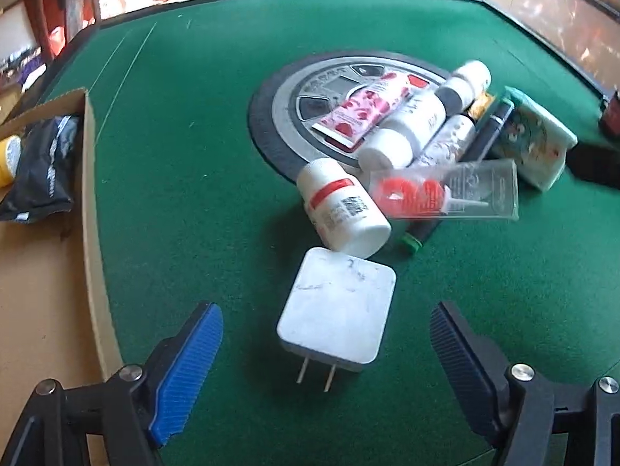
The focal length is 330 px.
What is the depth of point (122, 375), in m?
0.066
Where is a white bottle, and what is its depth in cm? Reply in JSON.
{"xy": [350, 225], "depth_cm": 15.3}
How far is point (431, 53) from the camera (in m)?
0.346
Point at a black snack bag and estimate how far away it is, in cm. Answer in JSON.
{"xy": [50, 155], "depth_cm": 17.0}
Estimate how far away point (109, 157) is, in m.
0.221
